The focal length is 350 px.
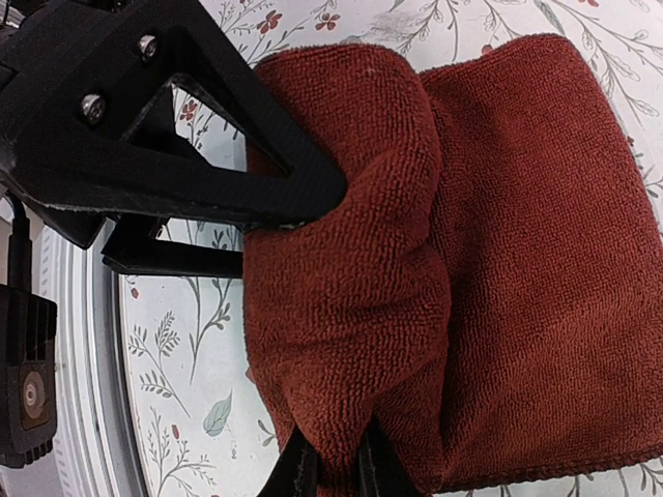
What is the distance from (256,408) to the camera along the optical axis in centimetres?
14.4

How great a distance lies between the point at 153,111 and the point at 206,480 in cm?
17.8

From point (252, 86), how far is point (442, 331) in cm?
8.2

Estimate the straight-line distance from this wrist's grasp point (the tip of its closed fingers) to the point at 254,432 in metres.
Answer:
0.070

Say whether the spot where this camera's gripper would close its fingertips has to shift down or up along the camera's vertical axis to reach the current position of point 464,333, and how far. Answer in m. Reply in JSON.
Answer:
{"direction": "up", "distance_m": 0.023}

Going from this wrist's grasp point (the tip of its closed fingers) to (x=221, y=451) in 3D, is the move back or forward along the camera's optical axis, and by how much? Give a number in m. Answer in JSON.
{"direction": "forward", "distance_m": 0.055}

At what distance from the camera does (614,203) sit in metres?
0.090

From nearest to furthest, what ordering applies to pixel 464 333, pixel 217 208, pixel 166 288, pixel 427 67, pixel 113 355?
pixel 217 208 < pixel 464 333 < pixel 427 67 < pixel 166 288 < pixel 113 355

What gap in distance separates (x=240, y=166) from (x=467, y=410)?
15.0cm

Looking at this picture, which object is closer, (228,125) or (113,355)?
(228,125)

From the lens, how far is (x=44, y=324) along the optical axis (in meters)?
0.088

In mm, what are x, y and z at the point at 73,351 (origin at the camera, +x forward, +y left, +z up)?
(222, 210, -85)

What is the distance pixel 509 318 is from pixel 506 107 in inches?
2.97

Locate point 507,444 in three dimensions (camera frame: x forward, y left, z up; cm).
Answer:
(9.5, -5.8, -6.7)

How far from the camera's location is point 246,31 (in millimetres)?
198

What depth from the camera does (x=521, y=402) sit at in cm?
9.6

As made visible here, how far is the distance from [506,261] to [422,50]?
0.338ft

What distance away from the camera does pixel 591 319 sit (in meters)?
0.090

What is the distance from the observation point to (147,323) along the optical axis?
18.5cm

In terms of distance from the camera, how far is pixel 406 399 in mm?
86

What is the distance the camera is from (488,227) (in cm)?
11.3

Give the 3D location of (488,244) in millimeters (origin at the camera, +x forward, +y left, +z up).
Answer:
(112, -53, 0)

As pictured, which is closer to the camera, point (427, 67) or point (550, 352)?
point (550, 352)

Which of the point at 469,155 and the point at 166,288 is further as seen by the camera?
the point at 166,288

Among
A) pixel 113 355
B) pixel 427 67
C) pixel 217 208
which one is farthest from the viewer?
pixel 113 355

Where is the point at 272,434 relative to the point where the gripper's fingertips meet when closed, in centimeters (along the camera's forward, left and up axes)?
(4.5, 2.8, -3.1)

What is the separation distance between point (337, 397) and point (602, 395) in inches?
3.41
